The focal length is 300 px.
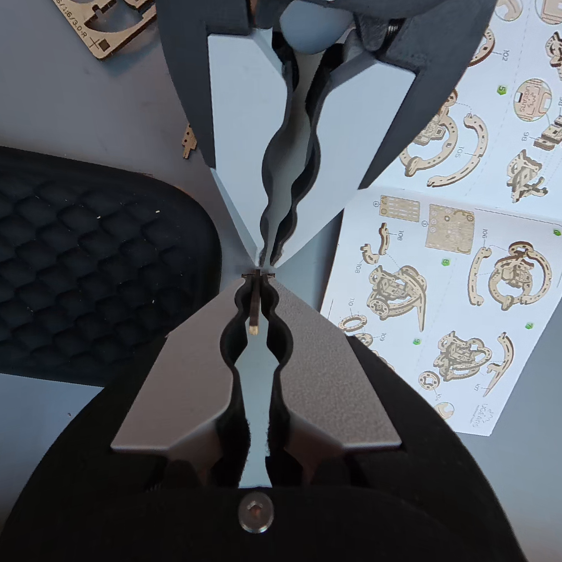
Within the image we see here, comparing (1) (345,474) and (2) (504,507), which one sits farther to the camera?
(2) (504,507)

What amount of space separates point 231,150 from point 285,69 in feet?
0.100

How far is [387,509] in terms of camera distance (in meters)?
0.049

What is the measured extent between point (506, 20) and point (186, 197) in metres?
0.186

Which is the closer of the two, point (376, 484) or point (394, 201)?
point (376, 484)

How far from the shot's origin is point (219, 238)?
18.0 centimetres

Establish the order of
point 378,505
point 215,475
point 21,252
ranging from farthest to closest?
point 215,475 > point 21,252 > point 378,505

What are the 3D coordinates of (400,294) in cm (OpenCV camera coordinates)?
(7.2, 0.9, 18.7)

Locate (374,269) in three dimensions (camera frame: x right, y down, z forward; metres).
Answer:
(0.055, -0.006, 0.182)

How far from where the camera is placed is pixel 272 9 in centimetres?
8.7

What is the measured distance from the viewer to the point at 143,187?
15.6cm

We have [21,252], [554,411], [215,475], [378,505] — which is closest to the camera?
[378,505]

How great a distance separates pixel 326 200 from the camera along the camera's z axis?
0.426ft

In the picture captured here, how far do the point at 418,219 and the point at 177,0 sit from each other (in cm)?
15.1

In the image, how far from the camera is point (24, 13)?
0.508ft

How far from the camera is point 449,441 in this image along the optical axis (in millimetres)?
65

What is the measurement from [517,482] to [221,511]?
0.916ft

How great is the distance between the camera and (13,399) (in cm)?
17.8

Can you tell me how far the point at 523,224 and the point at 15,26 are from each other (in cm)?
30.0

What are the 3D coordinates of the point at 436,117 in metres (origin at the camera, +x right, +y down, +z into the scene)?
(0.080, -0.084, 0.169)

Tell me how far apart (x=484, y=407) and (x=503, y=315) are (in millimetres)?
68

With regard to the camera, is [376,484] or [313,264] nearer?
[376,484]

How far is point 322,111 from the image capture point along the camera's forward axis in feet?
0.347
